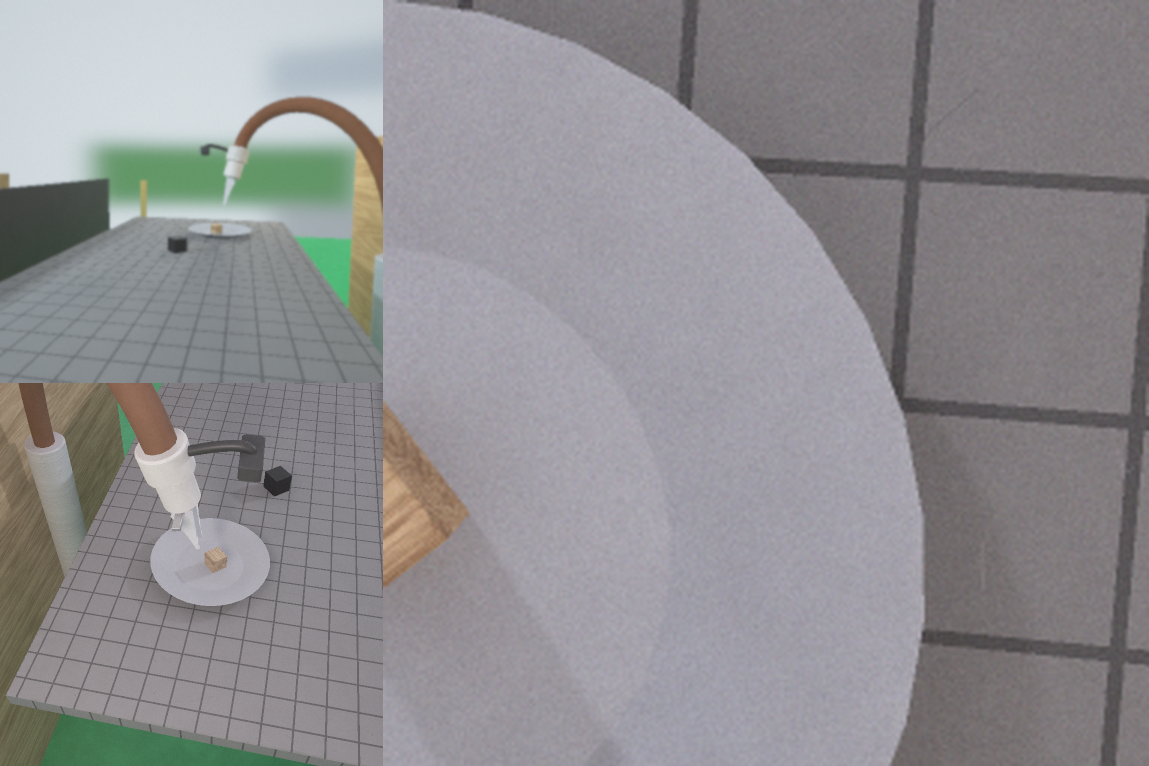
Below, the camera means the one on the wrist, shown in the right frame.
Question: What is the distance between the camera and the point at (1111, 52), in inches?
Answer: 10 in

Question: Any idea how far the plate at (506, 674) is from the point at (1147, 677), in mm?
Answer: 119 mm

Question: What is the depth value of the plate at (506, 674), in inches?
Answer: 10 in

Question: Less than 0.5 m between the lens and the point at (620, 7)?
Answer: yes

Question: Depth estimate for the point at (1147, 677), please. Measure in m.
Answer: 0.27 m

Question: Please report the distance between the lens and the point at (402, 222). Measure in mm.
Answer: 250 mm

